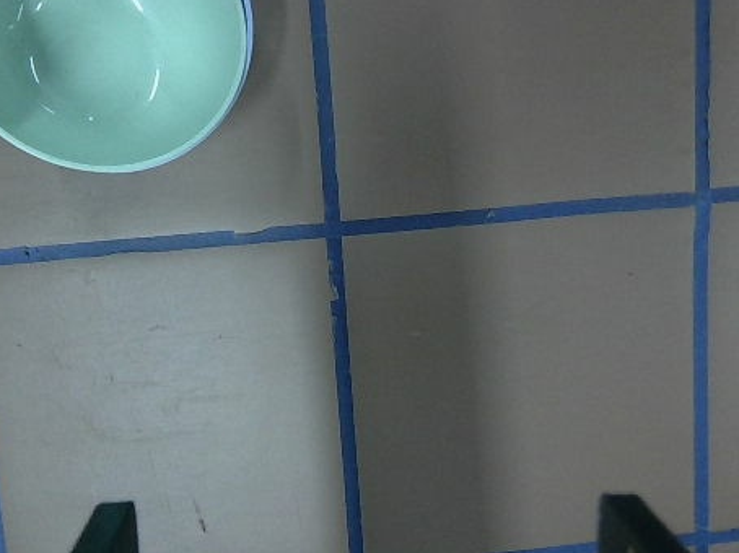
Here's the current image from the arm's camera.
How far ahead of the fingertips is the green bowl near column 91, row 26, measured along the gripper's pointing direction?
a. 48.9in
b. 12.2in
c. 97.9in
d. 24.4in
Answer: b
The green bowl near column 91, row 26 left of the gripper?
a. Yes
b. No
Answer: a
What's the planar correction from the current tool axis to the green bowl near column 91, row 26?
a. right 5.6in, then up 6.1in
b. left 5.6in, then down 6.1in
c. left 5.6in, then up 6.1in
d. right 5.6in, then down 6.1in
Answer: c
